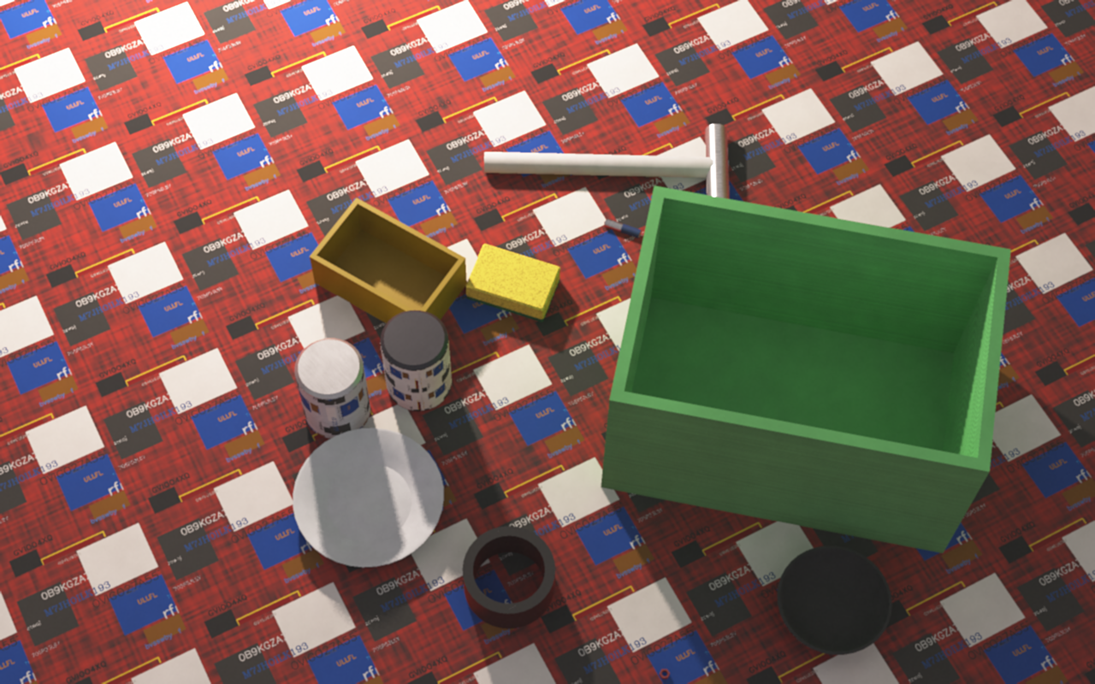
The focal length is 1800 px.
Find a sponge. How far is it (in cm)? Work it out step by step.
Pixel: (512, 282)
Edges: (472, 270), (554, 295)
Size in the image = sqrt((554 - 472)^2 + (295 - 270)^2) = 86 px
True size: about 10.0 cm
Distance = focal length * true size / size in the image = 1800 * 10.0 / 86 = 209.3 cm
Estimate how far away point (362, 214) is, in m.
2.103
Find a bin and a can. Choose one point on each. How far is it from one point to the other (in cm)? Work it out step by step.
Bin: at (387, 265), depth: about 211.5 cm
Can: at (416, 360), depth: about 193.7 cm
Gap across the image: about 12.0 cm
Depth gap = 211.5 - 193.7 = 17.8 cm
Total distance = sqrt(gap across the image^2 + depth gap^2) = sqrt(12.0^2 + 17.8^2) = 21.5 cm
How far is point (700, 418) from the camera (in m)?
1.790
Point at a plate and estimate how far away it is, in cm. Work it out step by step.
Pixel: (368, 497)
Edges: (292, 497), (443, 497)
Size in the image = 443 - 292 = 151 px
True size: about 16.4 cm
Distance = focal length * true size / size in the image = 1800 * 16.4 / 151 = 195.5 cm
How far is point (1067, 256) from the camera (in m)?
2.137
